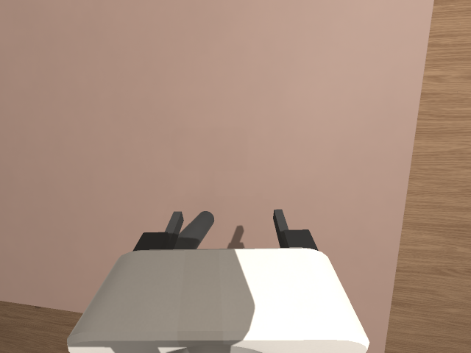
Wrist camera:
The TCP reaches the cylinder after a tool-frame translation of 3.3 cm left, 3.1 cm down and 0.8 cm forward.
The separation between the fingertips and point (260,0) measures 23.3 cm.
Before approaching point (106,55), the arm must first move 15.8 cm left and 11.9 cm up.
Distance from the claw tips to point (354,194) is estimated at 15.6 cm.
